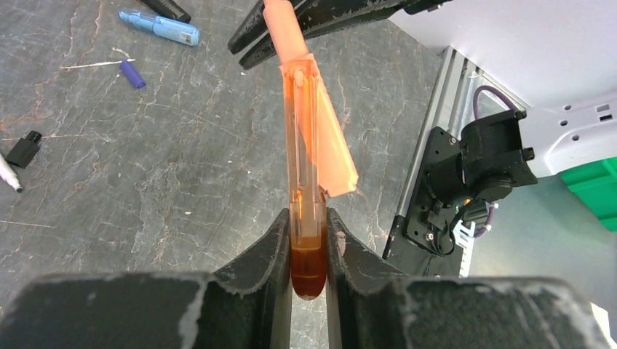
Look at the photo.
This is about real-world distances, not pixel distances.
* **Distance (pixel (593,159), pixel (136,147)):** 45.2 centimeters
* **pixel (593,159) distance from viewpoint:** 29.9 centimeters
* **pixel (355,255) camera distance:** 8.9 centimeters
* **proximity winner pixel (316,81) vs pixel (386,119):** Pixel (316,81)
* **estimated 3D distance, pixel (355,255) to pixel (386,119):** 41.1 centimeters
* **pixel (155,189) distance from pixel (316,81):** 27.0 centimeters
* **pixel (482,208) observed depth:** 46.6 centimeters
